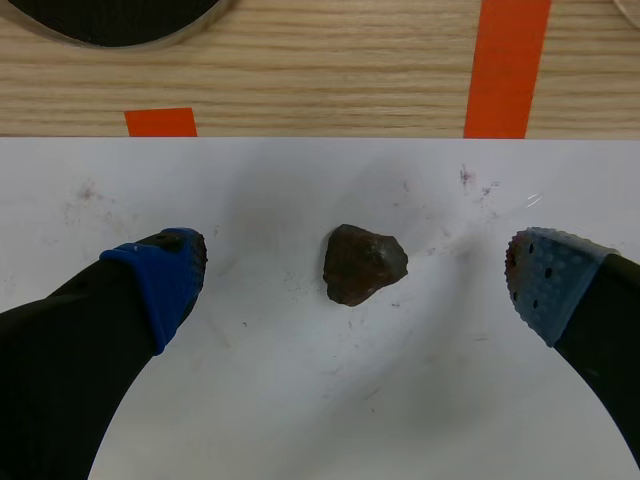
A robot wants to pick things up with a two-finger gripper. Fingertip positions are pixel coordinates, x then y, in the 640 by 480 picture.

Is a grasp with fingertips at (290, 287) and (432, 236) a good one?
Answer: Yes

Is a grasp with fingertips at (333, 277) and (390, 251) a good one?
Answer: No

